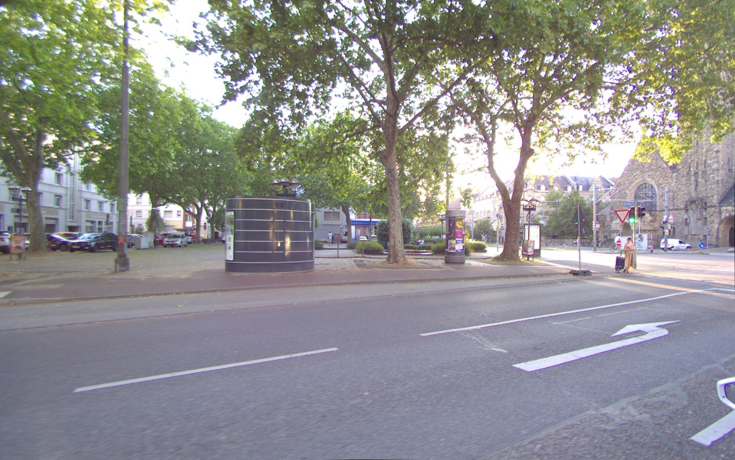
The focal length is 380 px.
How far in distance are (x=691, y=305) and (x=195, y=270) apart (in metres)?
14.7

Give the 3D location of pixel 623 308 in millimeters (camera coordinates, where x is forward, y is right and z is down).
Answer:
(7838, 5252, 1519)

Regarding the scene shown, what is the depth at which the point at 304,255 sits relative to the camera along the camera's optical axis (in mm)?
14607

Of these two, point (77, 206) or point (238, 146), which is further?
point (77, 206)

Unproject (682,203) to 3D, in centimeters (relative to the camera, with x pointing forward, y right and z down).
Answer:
(6460, 5345, -475)

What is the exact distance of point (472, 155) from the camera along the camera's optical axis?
27.2 m

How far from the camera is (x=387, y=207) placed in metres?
19.0

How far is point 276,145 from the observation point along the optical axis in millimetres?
22016

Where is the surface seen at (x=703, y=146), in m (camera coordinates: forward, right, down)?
(60.73, 53.72, -13.35)

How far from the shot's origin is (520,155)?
21.2m

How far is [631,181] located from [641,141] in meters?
64.0

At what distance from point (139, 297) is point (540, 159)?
26.7 meters

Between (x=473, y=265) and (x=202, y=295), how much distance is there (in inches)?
473

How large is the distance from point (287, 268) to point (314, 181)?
49.1 metres

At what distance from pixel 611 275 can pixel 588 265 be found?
4.32 m

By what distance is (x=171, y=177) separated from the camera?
132 ft

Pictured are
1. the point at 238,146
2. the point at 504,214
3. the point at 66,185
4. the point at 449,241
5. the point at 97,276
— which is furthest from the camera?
the point at 66,185

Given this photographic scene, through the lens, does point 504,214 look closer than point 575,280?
No

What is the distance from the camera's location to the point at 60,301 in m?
9.06

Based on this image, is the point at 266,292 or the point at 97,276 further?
the point at 97,276

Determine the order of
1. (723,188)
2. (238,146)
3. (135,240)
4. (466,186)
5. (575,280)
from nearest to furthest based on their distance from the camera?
(575,280), (238,146), (466,186), (135,240), (723,188)

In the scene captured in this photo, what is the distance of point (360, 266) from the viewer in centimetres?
1618

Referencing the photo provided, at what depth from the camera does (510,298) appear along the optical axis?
9.39 metres
